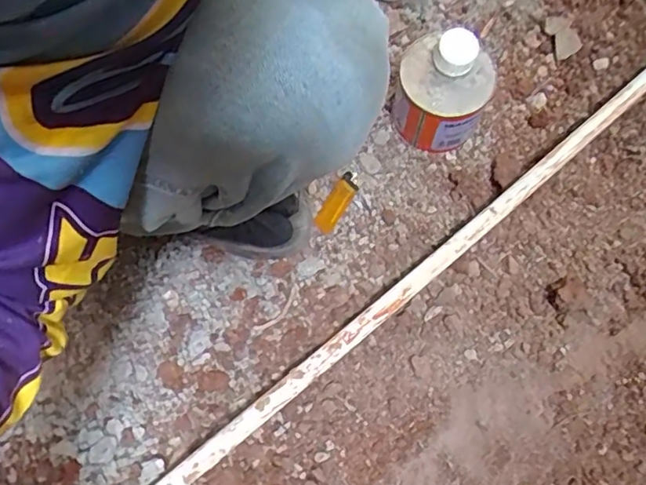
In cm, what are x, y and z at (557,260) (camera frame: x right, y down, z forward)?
(24.1, 1.9, 58.5)

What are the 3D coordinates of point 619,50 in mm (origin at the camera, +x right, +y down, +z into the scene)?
(330, -213, 632)

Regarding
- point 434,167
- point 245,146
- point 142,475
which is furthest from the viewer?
point 434,167

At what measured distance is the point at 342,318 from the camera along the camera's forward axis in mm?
577

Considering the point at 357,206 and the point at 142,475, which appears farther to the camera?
the point at 357,206

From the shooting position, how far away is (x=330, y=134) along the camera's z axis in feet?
0.797

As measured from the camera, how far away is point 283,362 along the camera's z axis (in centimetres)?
56.5

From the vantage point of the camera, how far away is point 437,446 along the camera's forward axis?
1.807ft

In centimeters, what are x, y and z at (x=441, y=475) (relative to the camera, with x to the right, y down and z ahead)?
(12.1, 23.8, 58.1)

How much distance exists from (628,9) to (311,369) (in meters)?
0.531

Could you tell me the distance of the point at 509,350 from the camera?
549mm

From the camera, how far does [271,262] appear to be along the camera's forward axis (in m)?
0.609

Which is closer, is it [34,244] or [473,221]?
[34,244]

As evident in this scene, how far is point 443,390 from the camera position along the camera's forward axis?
535 mm

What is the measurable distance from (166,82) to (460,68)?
1.357 feet

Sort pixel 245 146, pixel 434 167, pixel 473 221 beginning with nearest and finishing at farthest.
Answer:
pixel 245 146, pixel 473 221, pixel 434 167

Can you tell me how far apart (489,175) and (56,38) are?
52.2cm

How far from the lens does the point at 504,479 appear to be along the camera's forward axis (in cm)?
59.6

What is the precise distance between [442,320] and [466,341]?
0.098ft

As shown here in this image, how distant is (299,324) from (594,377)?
0.316 meters

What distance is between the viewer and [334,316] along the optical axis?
57.5 centimetres

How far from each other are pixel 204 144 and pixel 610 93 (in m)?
0.558
